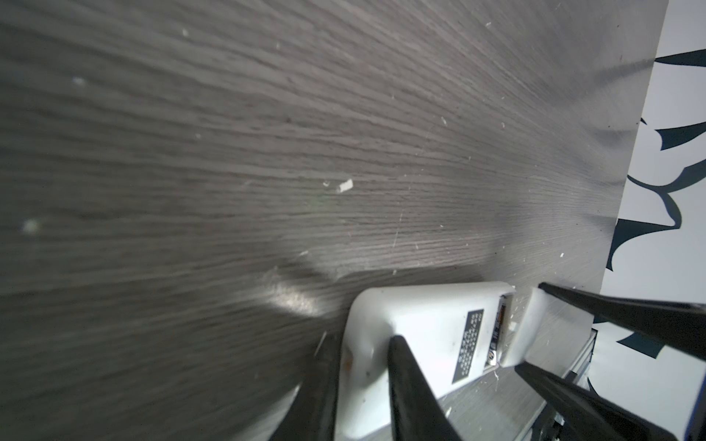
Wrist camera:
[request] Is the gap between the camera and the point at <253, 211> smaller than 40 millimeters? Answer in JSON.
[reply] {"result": false}
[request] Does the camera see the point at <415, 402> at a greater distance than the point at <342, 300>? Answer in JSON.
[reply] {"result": false}
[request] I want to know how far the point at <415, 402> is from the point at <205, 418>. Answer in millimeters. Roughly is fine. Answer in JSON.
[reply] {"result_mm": 62}
